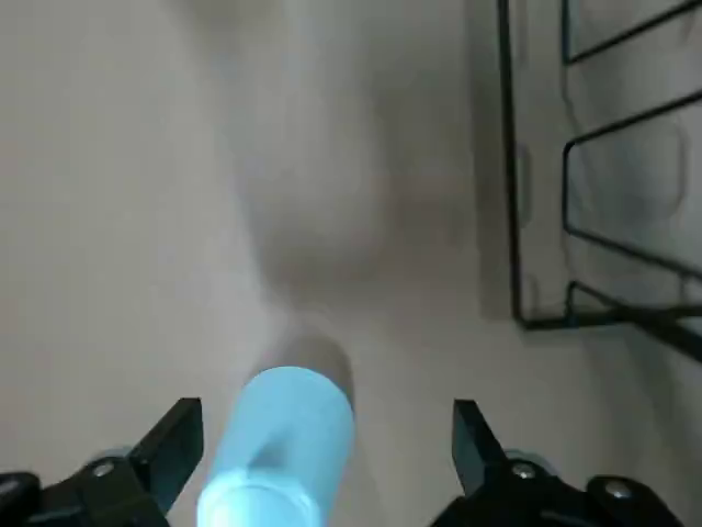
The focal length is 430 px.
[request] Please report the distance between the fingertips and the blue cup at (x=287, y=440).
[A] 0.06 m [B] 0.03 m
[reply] [A]
